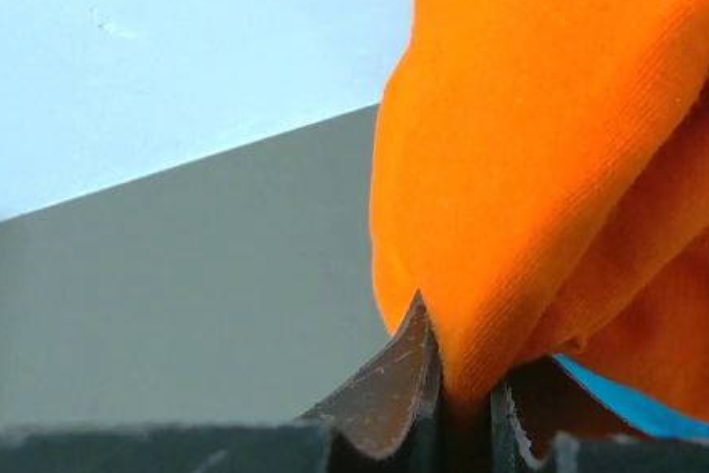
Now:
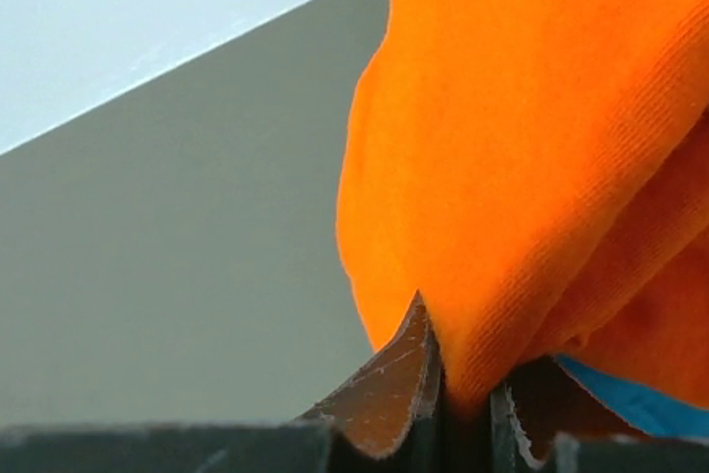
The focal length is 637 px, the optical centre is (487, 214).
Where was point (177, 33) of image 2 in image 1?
[271, 111]
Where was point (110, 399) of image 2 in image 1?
hidden
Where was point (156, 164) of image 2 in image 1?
[226, 223]
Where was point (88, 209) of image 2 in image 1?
[149, 258]
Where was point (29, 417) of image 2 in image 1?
hidden
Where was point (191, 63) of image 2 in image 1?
[275, 138]
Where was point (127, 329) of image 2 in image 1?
[172, 374]
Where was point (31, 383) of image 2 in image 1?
[59, 420]
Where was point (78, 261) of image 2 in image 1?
[130, 306]
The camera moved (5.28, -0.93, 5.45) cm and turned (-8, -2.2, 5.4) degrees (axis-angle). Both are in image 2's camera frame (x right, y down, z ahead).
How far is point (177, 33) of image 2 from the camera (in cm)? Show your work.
Match in image 1: (271, 111)
Lens distortion: small
Without the rotation = (271, 111) rotated by (8, 2.2, -5.4) degrees = (279, 39)
Shift in x = 279 - 177 = 102 px
Pixels from centre = 279 - 487 = -208 px
Depth = (focal length * move right - pixels from centre * move ahead) / shift = (637 * 5.28 - (-208) * 5.45) / 102 = (3363.36 - (-1133.6)) / 102 = 4496.96 / 102 = 44.1 cm
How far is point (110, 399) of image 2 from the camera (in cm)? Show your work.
Match in image 1: hidden, so can't triangulate
Estimated depth: about 50.7 cm
